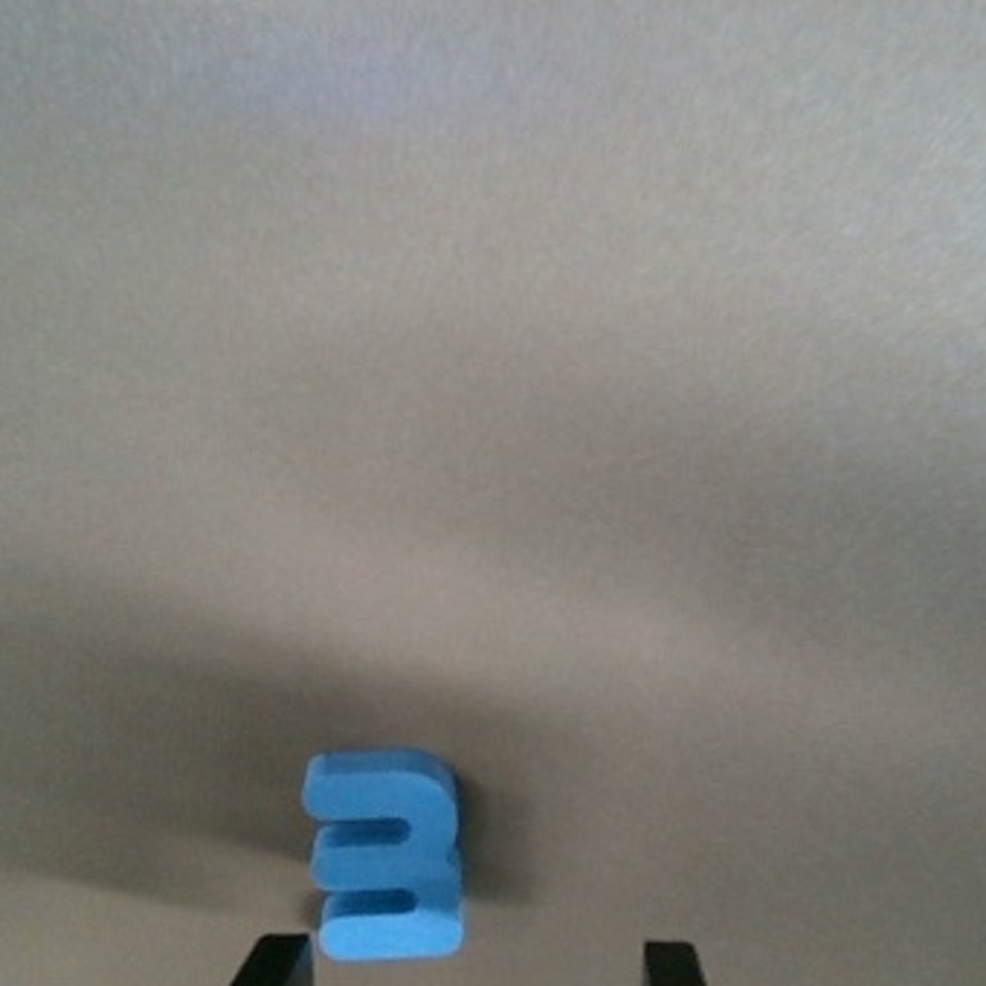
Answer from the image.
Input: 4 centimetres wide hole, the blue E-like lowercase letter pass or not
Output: yes
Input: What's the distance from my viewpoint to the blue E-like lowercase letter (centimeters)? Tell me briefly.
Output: 18.2 centimetres or so.
